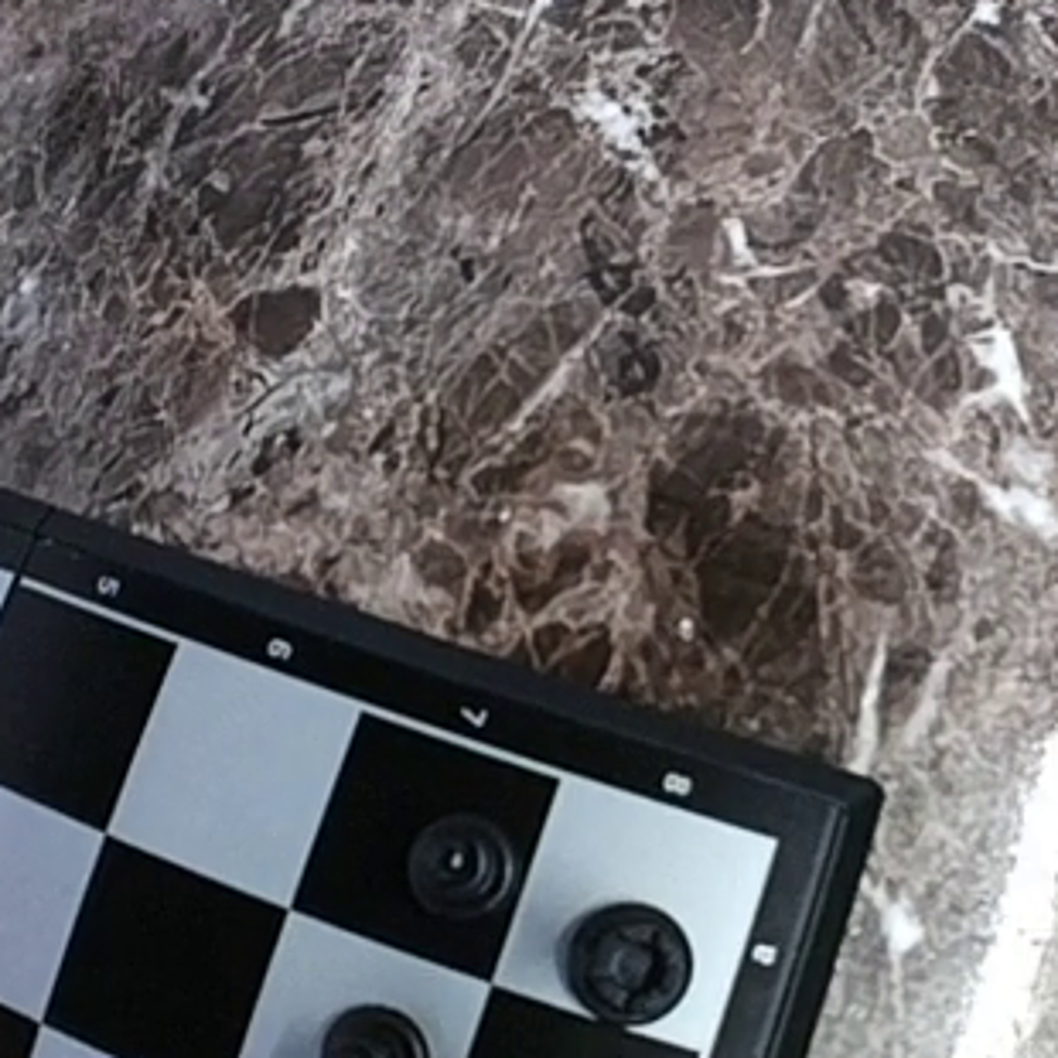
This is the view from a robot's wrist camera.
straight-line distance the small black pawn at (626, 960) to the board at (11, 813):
4 in.
